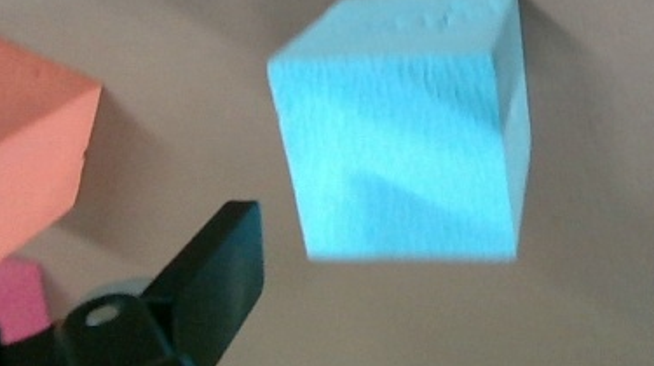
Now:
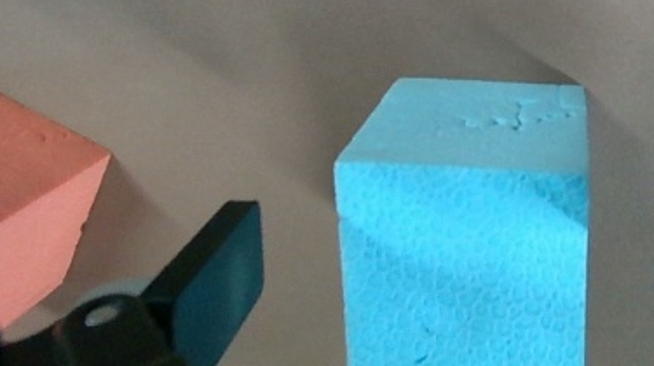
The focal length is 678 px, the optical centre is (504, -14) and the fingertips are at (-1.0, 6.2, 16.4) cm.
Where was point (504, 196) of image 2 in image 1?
[422, 81]
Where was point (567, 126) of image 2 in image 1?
[490, 20]
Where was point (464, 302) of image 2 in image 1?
[397, 177]
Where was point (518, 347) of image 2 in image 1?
[451, 214]
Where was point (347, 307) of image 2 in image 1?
[298, 192]
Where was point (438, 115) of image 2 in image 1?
[372, 22]
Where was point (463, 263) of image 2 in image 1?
[391, 143]
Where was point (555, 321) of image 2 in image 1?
[481, 186]
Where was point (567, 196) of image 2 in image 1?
[477, 76]
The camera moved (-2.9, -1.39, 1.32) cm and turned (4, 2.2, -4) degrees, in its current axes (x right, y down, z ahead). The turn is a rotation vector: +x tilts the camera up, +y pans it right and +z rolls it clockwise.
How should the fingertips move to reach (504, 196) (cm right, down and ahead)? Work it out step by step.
Same point in image 1: (422, 81)
Lens distortion: small
Corrected for the turn = (422, 81) rotated by (-4, -2.2, 4) degrees = (386, 123)
Parallax in x = 386 - 504 = -118 px
Pixels from centre = 386 - 504 = -118 px
Depth = (focal length * move right - pixels from centre * move ahead) / parallax = (678 * (-2.9) - (-118) * 1.32) / (-118) = (-1966.2 - (-155.76)) / (-118) = -1810.44 / (-118) = 15.3 cm
Right of the camera = (x - centre x) * depth / focal length = (504 - 504) * 15.3 / 678 = 0.0 cm
Down from the camera = (y - centre y) * depth / focal length = (196 - (-14)) * 15.3 / 678 = 4.7 cm
Offset = (right, down, depth) - fingertips = (0.0, 4.7, 15.3) - (-1.0, 6.2, 16.4) = (1.0, -1.5, -1.1) cm
If I closed now, would that point be between the fingertips? maybe
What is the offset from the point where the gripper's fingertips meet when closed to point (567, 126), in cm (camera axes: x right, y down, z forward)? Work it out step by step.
Same point in image 1: (490, 20)
Lens distortion: small
Corrected for the turn = (490, 20) rotated by (-4, -2.2, 4) degrees = (460, 66)
Parallax in x = 460 - 567 = -107 px
Pixels from centre = 460 - 504 = -44 px
Depth = (focal length * move right - pixels from centre * move ahead) / parallax = (678 * (-2.9) - (-44) * 1.32) / (-107) = (-1966.2 - (-58.08)) / (-107) = -1908.12 / (-107) = 17.8 cm
Right of the camera = (x - centre x) * depth / focal length = (567 - 504) * 17.8 / 678 = 1.7 cm
Down from the camera = (y - centre y) * depth / focal length = (126 - (-14)) * 17.8 / 678 = 3.7 cm
Offset = (right, down, depth) - fingertips = (1.7, 3.7, 17.8) - (-1.0, 6.2, 16.4) = (2.7, -2.5, 1.4) cm
If I closed now, would that point be between the fingertips? no
